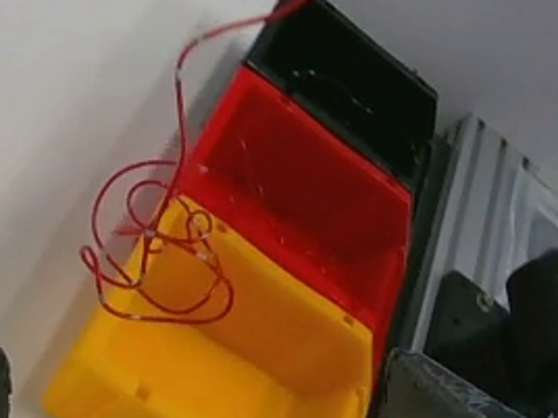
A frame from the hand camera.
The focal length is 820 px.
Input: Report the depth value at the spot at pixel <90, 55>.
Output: About 554 millimetres.
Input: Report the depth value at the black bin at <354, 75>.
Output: About 624 millimetres.
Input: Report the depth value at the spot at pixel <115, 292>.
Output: About 374 millimetres.
